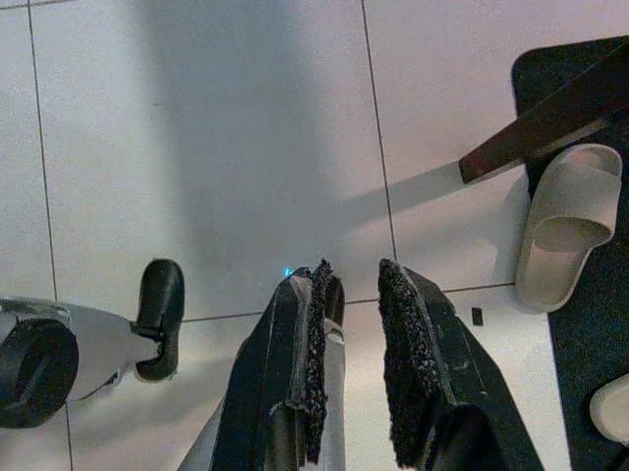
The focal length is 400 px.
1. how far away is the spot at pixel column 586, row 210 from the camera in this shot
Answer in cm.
~54.4 cm
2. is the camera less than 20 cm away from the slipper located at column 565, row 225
no
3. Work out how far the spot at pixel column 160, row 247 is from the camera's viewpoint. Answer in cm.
~64.5 cm
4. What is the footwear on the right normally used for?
Wearing on the feet indoors
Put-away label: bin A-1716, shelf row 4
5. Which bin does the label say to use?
The label says to use bin A-1716.
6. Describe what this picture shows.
Two black gripper jaws with fuzzy pads point out over a pale tiled floor, with light slippers and a dark mat on the right and a white and black device on the left.
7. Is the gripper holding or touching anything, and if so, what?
No, there is nothing between its jaws.
